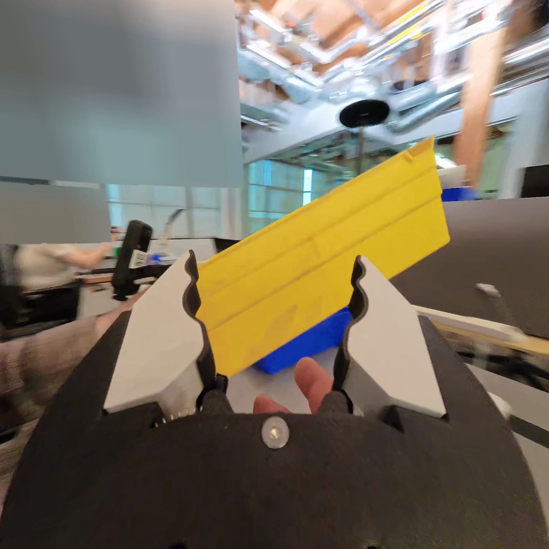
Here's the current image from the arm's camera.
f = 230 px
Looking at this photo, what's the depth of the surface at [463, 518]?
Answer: 39 millimeters
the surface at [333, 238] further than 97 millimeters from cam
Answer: Yep
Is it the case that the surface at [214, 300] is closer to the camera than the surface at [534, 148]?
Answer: Yep
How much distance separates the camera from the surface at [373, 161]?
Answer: 4937 millimeters
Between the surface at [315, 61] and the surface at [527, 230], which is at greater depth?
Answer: The surface at [315, 61]
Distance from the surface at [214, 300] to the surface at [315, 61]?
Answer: 3732 millimeters
